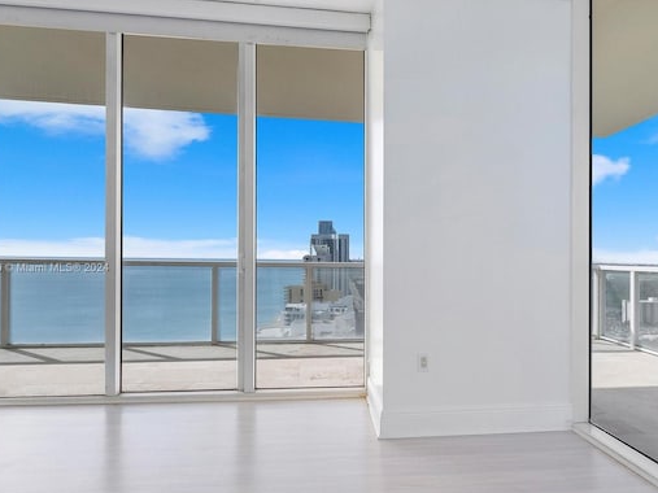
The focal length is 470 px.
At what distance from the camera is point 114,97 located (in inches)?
144

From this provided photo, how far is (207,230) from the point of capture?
12.1ft

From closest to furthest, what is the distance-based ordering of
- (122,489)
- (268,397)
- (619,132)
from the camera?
(122,489) < (619,132) < (268,397)

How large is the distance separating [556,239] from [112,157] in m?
3.18

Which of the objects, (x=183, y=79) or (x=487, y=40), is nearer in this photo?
(x=487, y=40)

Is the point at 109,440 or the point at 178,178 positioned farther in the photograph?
the point at 178,178

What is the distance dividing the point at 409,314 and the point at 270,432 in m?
1.12

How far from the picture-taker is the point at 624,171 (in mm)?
2581

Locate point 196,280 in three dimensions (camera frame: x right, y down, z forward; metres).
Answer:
(-1.01, 0.27, 3.70)

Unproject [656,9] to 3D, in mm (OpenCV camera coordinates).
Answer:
(1698, -1227, 2404)

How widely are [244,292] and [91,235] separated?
120 centimetres

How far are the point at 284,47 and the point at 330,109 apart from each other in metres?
0.59

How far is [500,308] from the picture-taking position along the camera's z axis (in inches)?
113

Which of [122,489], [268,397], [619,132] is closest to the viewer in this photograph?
[122,489]

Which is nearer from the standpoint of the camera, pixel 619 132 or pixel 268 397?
pixel 619 132

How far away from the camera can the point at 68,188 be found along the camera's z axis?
12.0ft

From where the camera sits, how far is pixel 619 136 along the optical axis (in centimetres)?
263

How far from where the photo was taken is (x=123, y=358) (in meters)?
3.64

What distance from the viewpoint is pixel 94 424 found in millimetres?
3050

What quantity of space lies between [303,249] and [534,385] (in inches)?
75.8

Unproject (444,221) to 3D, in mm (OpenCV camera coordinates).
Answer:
(715, -154, 2875)

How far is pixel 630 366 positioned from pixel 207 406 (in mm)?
2775

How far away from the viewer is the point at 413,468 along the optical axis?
7.61 ft
